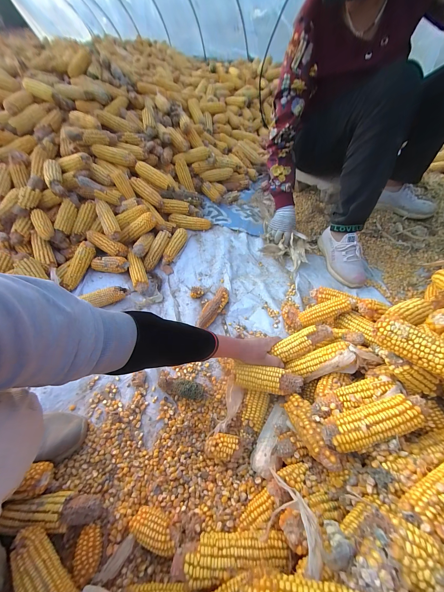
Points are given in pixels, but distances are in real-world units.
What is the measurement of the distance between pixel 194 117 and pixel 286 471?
1601 millimetres

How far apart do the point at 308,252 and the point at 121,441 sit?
2.522 feet

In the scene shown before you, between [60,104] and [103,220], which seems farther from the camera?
[60,104]

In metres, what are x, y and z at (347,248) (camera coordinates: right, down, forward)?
(0.396, -0.149, 0.719)

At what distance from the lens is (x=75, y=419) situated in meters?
0.493

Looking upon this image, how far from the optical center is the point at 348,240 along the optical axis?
71.4 centimetres

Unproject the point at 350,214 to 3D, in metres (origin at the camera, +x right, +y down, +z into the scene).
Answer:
(0.388, -0.248, 0.689)

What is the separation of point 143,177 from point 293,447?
1005mm

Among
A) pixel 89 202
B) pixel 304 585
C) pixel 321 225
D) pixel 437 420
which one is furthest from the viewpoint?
pixel 321 225

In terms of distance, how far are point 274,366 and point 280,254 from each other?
44.3 centimetres

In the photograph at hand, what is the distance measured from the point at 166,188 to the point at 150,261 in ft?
1.026

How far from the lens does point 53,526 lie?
14.60 inches

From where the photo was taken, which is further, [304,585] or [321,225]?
[321,225]

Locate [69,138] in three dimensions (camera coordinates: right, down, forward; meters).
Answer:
(-0.584, -0.603, 0.872)

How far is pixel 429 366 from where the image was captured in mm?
329

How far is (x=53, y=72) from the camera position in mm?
1164

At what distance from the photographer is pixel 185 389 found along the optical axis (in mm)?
503

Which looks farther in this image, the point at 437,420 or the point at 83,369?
the point at 437,420

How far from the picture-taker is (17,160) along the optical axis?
0.821 m

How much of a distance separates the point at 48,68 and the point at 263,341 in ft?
5.715

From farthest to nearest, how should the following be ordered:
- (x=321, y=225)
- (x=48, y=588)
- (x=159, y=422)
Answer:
(x=321, y=225) > (x=159, y=422) > (x=48, y=588)

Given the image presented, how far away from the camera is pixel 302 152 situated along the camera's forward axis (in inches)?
33.59

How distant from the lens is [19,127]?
3.020 feet
